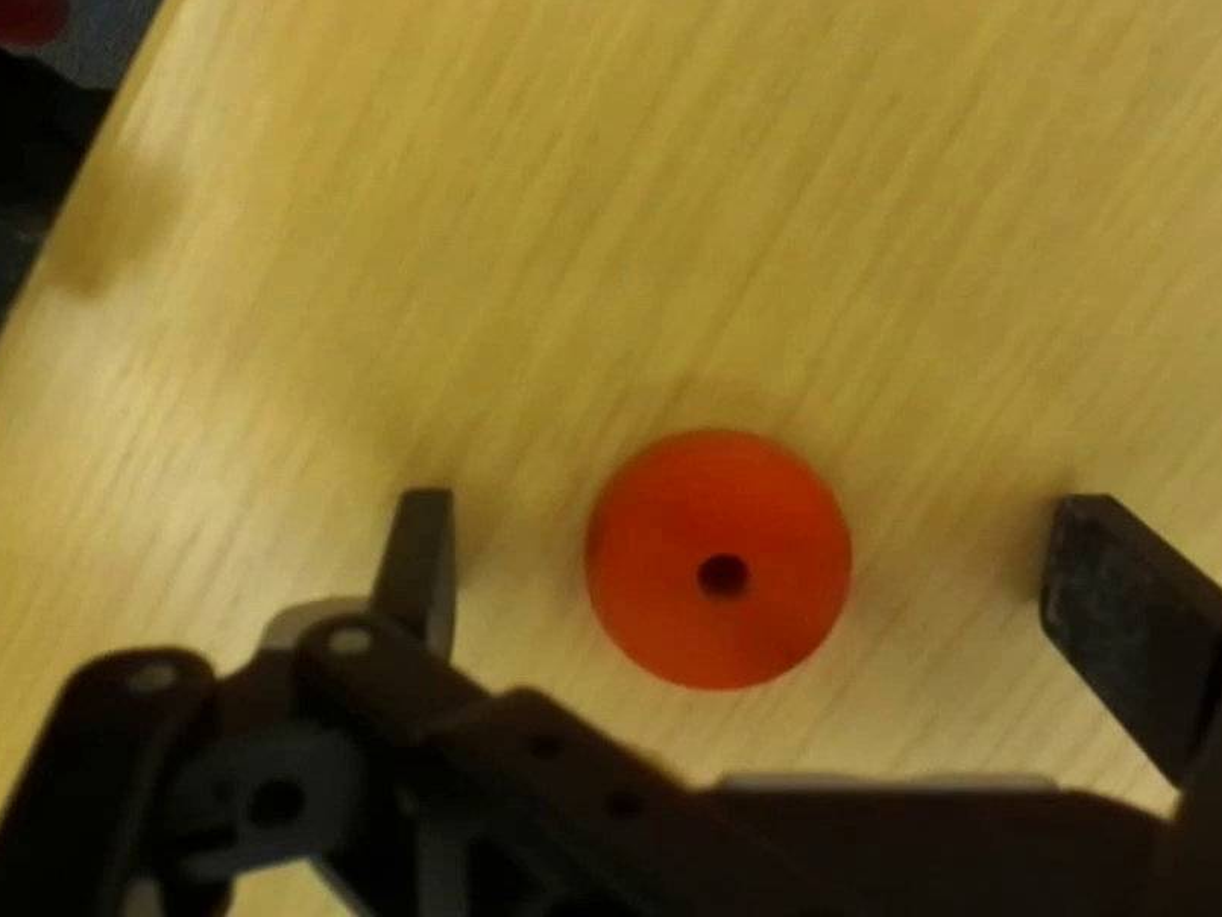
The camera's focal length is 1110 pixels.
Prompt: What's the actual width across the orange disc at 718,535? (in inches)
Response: 1.4

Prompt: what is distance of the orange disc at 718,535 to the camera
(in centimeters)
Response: 15.2

